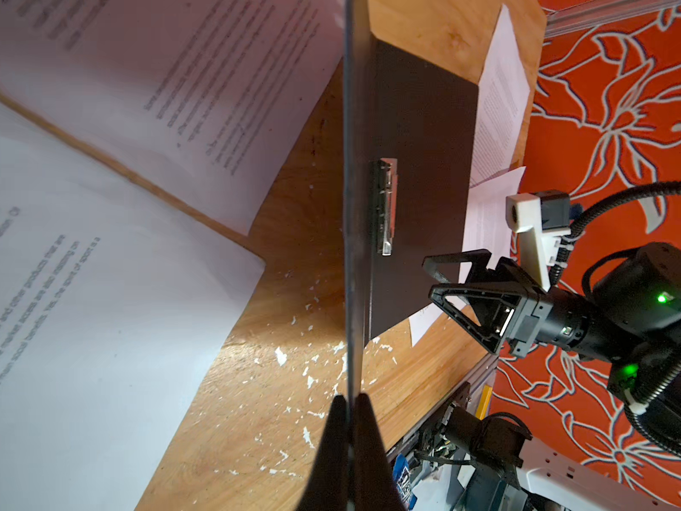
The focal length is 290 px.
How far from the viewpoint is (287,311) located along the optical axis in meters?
0.265

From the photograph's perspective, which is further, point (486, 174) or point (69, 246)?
point (486, 174)

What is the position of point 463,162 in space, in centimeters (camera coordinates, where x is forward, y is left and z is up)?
(43.4, -19.1, 13.5)

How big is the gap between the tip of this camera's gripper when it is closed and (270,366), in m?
0.186

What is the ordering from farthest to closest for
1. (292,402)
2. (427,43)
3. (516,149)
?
(516,149) → (427,43) → (292,402)

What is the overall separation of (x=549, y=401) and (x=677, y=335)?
632 millimetres

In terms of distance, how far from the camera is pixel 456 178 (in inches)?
16.84

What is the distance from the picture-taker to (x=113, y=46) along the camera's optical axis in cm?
14.9

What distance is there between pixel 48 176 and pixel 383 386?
0.393 meters

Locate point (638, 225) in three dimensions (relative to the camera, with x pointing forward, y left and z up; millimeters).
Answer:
(565, -612, 57)

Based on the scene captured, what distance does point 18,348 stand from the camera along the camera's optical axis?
0.500ft

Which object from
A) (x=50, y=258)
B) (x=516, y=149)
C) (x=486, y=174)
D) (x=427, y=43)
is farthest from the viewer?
(x=516, y=149)

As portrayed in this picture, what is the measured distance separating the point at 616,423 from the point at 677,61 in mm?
703

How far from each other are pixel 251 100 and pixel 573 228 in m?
0.301

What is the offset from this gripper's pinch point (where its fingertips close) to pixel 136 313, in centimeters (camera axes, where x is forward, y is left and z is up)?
(8.9, 12.9, 1.4)

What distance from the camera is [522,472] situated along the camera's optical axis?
45.1 centimetres

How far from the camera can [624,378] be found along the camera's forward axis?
266 mm

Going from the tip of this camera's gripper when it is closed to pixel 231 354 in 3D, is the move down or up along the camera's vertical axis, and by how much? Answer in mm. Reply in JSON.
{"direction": "down", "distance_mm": 26}

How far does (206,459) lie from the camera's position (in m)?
0.240

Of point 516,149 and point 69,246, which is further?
point 516,149

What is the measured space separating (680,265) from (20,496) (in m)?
0.477

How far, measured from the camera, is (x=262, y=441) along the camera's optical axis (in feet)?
0.908

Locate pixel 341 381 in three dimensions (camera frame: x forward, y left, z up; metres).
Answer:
(0.339, -0.003, -0.136)

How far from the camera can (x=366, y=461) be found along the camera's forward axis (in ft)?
0.221

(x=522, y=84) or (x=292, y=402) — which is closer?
(x=292, y=402)

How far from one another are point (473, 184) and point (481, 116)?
101 mm

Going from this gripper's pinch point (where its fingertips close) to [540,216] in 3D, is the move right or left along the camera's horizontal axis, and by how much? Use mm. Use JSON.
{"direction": "right", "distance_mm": 180}
